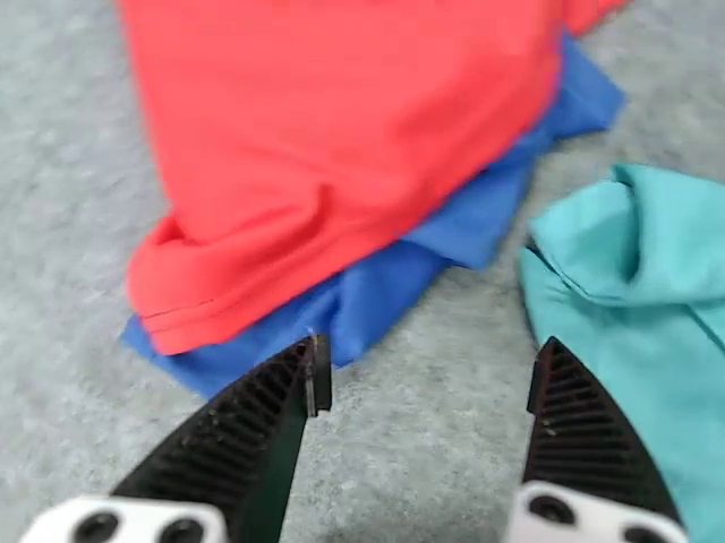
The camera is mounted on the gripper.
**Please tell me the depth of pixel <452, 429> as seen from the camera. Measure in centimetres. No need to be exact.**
24 cm

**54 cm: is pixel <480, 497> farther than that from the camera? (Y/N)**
N

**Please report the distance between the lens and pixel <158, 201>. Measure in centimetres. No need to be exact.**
23 cm

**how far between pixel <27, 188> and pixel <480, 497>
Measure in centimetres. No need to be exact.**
25 cm

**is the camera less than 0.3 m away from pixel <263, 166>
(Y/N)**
Y

